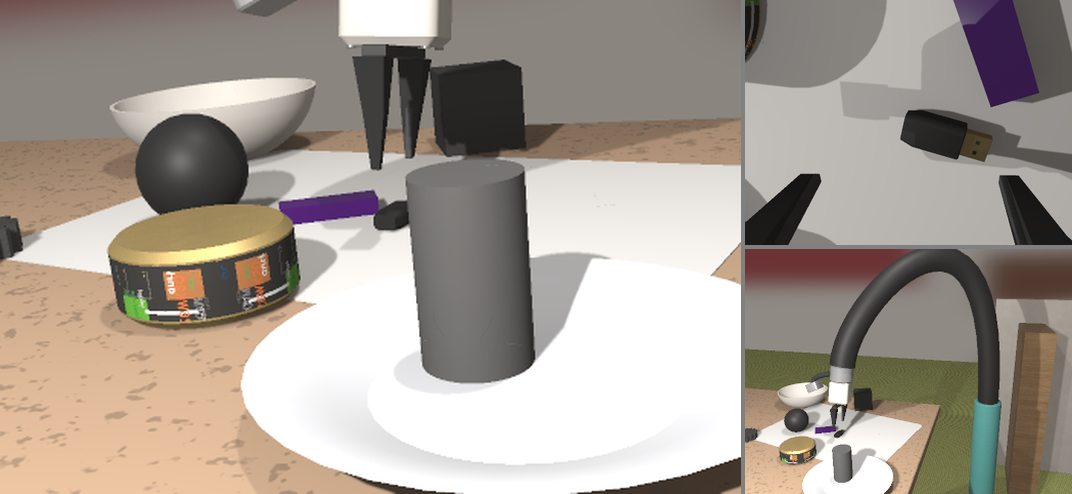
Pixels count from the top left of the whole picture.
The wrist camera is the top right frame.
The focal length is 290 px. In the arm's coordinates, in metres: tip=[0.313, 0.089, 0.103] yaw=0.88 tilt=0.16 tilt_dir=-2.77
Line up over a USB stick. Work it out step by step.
USB stick: pixel (944, 136)
Spot straight below the gripper: (922, 143)
Error right in the picture ~ 0.009 m
Error up in the picture ~ 0.005 m
Picture right, in the arm's axes = (cos(yaw), sin(yaw)) = (cos(0.88), sin(0.88)) = (0.637, 0.771)
Picture up, in the arm's axes = (-sin(yaw), cos(yaw)) = (-0.771, 0.637)
Move = error right * picture right + error up * picture up = 0.009 * (0.637, 0.771) + 0.005 * (-0.771, 0.637) = (0.002, 0.010) m
Target = tip + move = (0.313, 0.089) + (0.002, 0.010) = (0.315, 0.099) m
Distance to move = sqrt(0.002**2 + 0.010**2) = 0.010 m
Lined up already (within 0.02 m)? 0.010 < 0.02, so yes
